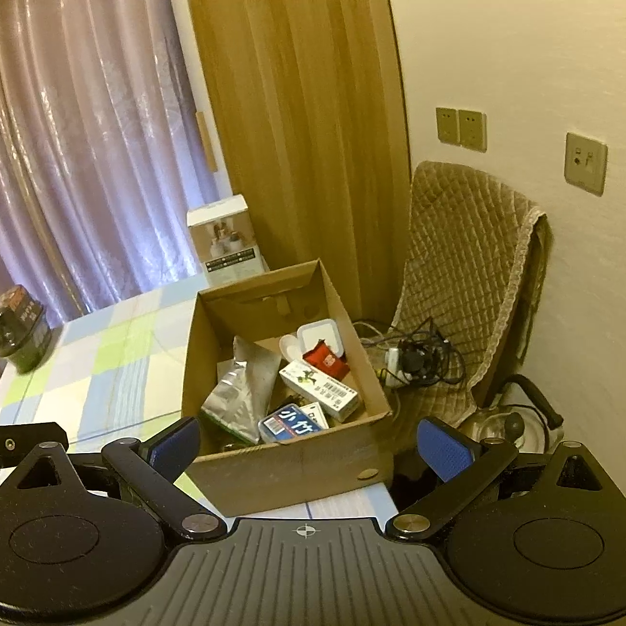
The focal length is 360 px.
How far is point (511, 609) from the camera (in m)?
0.034
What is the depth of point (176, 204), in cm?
156.9
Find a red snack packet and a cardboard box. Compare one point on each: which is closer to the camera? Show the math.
Red snack packet: pixel (320, 357), depth ≈ 53.9 cm
Cardboard box: pixel (219, 227), depth ≈ 71.8 cm
Depths: 53.9 < 71.8
Closer: red snack packet
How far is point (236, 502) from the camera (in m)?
0.379
